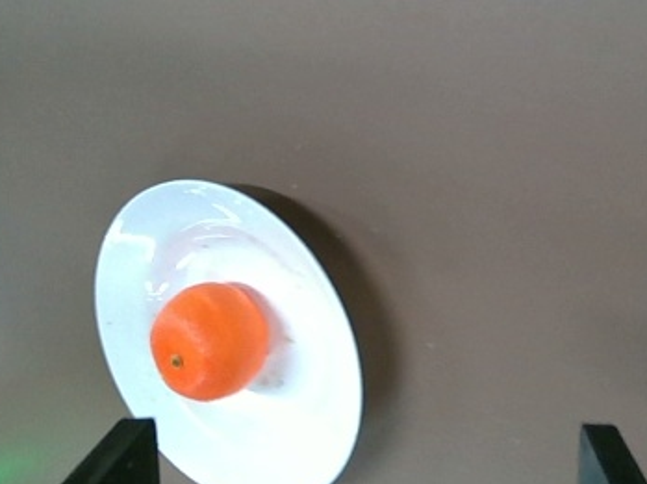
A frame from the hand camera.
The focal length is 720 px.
Pushed sideways the short way to the frame's border, which border does the orange at 208,338 hit, right or left?
Left.
To get the orange at 208,338 farther from the gripper, should someone slide it left or right in the camera image?
Left.
